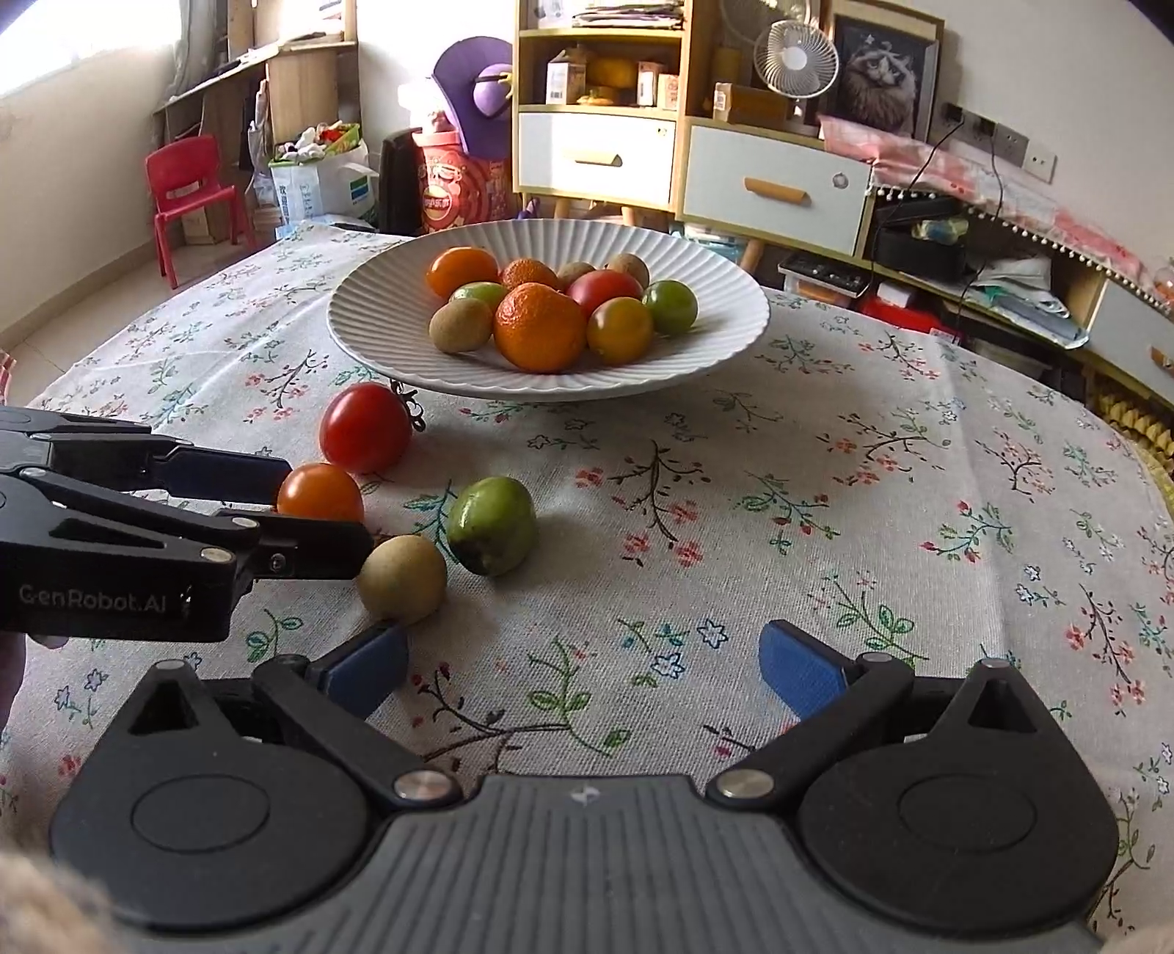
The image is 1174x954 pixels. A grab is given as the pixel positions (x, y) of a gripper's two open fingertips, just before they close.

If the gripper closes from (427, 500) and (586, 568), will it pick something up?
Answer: Yes

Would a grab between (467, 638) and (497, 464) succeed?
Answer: No

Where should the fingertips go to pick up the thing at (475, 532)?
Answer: [[407, 498], [598, 591]]

